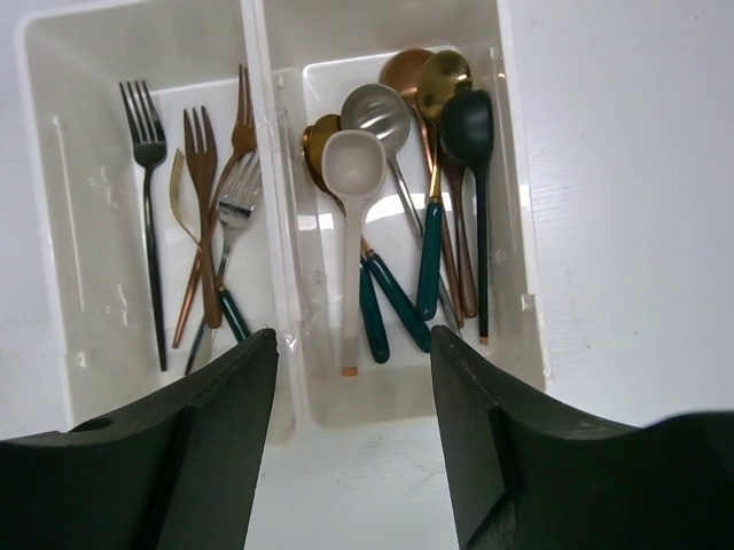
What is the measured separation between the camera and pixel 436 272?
326mm

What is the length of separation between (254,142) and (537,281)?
220mm

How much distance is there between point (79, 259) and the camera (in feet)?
0.921

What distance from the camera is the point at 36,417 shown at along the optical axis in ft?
1.171

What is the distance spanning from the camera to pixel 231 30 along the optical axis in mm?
281

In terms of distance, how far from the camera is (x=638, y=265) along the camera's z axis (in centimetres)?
33.8

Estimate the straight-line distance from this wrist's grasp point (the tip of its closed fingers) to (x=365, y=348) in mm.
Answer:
200

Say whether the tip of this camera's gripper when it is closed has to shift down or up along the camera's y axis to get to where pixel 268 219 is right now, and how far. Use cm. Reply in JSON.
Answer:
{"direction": "up", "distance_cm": 5.2}

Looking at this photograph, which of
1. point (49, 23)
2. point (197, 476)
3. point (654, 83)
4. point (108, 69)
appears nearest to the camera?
point (197, 476)

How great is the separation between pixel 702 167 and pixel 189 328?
406 millimetres

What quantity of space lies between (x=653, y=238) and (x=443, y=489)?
24.8 cm

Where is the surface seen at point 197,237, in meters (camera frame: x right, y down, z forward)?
(-0.131, -0.031, 0.346)

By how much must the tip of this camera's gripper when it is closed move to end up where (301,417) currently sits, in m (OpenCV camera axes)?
(-0.033, 0.059, 0.105)

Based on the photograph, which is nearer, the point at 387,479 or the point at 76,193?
the point at 76,193

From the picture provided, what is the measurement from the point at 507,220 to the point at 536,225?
3.06 inches

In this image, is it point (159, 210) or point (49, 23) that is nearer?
point (49, 23)

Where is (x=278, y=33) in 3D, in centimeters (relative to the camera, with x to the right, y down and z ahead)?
(-5.6, -15.1, 27.7)

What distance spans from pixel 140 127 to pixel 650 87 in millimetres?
384

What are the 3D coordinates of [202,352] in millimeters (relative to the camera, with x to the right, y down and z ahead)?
(-128, 57, 346)

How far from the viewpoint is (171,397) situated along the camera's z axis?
8.9cm

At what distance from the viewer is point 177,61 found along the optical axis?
1.016 feet

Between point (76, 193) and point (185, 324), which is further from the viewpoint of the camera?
point (185, 324)

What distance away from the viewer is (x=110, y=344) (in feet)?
0.988

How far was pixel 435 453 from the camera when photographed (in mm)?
345

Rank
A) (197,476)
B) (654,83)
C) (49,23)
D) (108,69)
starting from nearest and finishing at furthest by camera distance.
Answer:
(197,476) → (49,23) → (108,69) → (654,83)

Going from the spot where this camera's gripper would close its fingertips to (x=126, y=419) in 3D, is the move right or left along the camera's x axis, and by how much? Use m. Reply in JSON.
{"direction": "left", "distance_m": 0.036}

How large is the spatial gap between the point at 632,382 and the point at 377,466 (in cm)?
20.4
